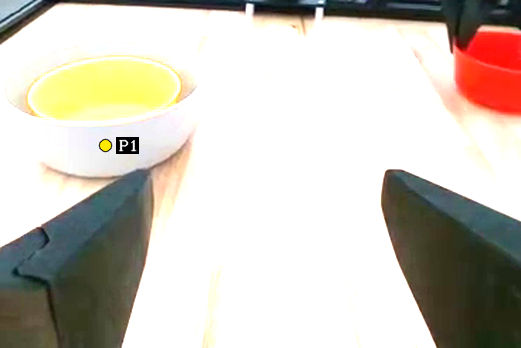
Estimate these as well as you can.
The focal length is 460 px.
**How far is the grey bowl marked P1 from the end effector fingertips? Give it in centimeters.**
It measures 23.2 centimeters.

